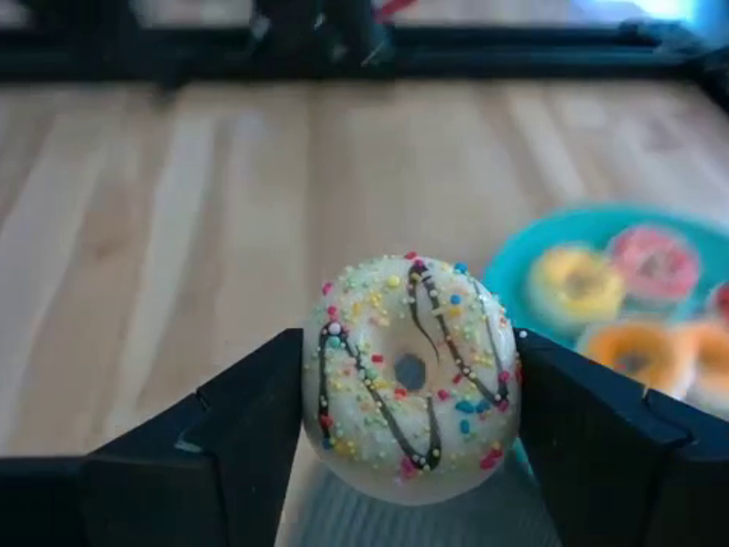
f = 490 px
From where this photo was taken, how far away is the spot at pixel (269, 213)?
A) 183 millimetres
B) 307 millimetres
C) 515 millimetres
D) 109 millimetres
B

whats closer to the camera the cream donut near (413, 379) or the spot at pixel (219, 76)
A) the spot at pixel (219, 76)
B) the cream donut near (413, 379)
B

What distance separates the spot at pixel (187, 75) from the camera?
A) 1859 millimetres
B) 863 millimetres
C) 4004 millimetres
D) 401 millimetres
D

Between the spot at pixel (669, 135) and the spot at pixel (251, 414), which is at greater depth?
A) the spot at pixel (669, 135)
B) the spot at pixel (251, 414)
A

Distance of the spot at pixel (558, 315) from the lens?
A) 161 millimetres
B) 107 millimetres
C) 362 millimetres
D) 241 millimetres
D

